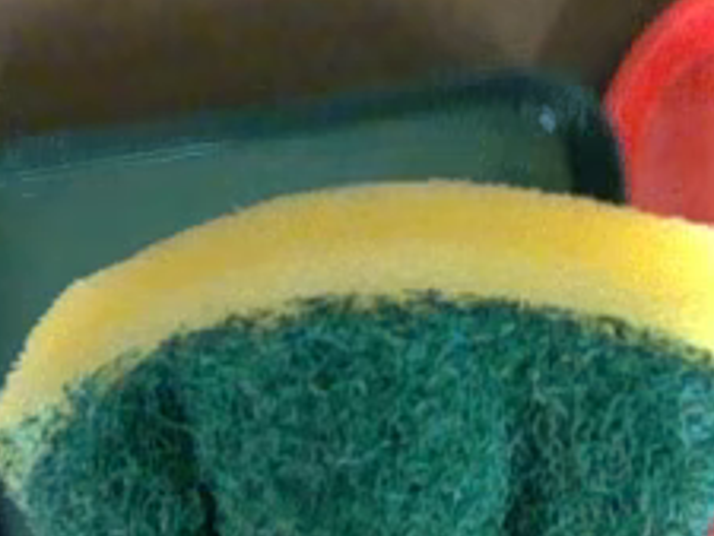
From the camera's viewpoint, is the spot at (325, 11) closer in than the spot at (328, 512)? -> No
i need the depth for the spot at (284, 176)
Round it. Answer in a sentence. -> That's 28 centimetres.
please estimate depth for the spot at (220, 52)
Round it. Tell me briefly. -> 28 centimetres or so.
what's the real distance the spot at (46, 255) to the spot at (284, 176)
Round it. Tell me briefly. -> Best guess: 7 centimetres.
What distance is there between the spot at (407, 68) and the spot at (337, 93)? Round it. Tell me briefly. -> Estimated: 3 centimetres.
